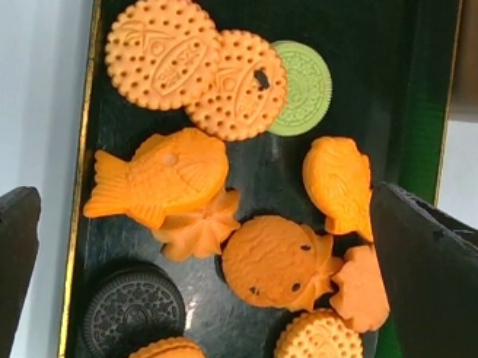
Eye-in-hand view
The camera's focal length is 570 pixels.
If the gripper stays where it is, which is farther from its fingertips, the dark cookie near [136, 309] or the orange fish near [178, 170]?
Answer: The dark cookie
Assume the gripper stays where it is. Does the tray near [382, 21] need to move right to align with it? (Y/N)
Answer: N
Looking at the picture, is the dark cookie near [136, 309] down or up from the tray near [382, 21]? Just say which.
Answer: Down
